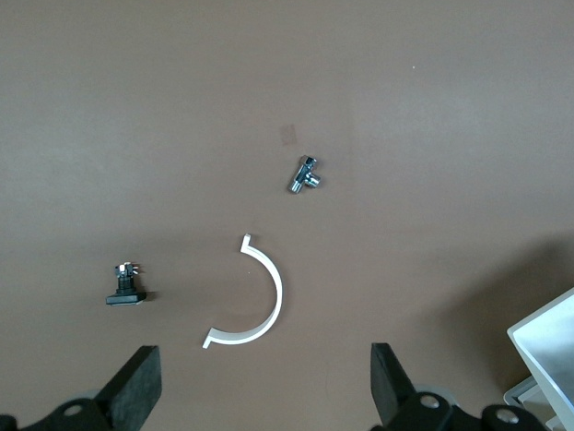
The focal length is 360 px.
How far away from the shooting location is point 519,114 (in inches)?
21.41

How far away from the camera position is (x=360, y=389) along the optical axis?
1.967 ft

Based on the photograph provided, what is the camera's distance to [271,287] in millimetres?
576

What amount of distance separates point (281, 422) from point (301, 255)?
294 millimetres

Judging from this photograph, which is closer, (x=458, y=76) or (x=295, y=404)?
(x=458, y=76)

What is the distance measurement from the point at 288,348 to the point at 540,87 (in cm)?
56.9

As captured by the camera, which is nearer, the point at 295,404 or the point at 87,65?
the point at 87,65

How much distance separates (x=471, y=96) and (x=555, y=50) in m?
0.140

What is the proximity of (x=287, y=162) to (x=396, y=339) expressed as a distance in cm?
34.1

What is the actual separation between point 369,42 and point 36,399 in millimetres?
788

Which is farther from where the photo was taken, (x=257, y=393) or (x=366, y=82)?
(x=257, y=393)

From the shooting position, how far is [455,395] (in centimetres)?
60.1

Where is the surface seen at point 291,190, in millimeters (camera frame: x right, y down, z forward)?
(7, -39, 557)

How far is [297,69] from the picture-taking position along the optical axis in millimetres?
535

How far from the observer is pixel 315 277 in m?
0.575

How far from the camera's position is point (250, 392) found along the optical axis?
23.60 inches

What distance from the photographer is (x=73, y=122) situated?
0.545 meters

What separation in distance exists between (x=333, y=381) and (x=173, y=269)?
32.4 centimetres

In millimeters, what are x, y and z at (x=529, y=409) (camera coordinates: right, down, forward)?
(400, 319, 579)

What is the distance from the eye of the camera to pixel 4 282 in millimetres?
575

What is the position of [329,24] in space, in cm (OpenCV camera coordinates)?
(6.3, -28.3, 52.8)

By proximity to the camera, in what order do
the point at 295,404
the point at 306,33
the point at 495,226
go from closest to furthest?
1. the point at 306,33
2. the point at 495,226
3. the point at 295,404

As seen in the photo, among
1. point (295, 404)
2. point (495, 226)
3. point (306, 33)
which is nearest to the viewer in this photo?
point (306, 33)
